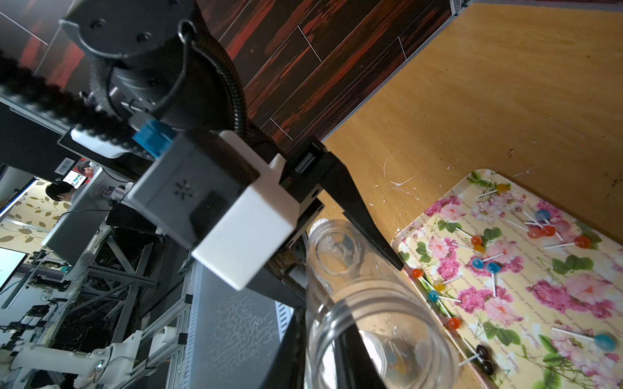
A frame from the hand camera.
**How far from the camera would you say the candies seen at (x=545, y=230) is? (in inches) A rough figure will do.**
11 in.

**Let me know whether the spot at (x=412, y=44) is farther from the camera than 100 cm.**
No.

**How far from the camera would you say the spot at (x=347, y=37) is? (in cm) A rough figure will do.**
64 cm.

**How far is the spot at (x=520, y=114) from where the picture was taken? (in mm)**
387 mm.

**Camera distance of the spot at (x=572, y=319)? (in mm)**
248 mm.

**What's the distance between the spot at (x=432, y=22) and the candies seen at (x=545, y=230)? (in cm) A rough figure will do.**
67 cm.

